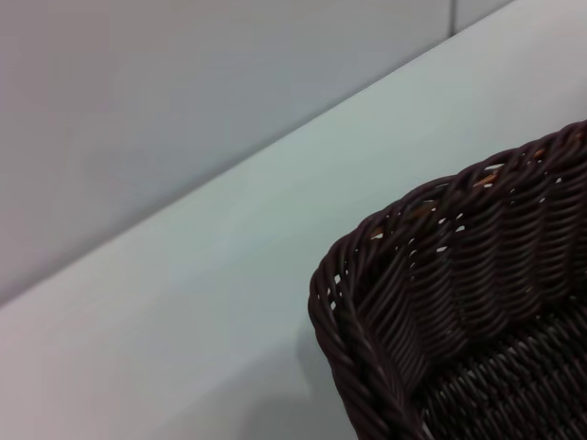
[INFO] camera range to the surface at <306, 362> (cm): 35.7
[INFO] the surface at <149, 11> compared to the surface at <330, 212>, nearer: surface at <149, 11>
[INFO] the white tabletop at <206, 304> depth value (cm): 39.7
